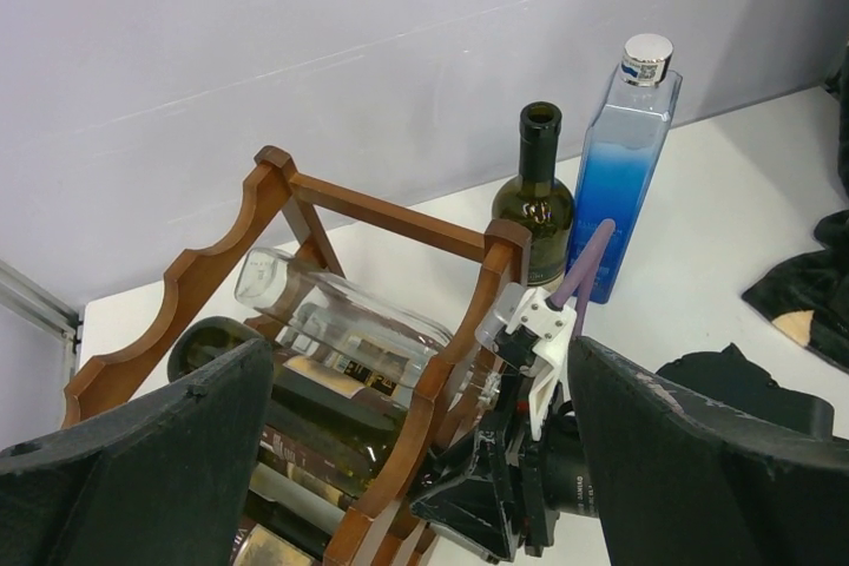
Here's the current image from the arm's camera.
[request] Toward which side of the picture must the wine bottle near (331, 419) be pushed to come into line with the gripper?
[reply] right
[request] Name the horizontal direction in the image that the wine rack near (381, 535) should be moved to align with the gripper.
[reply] right
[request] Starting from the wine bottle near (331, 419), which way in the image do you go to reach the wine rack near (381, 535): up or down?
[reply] down
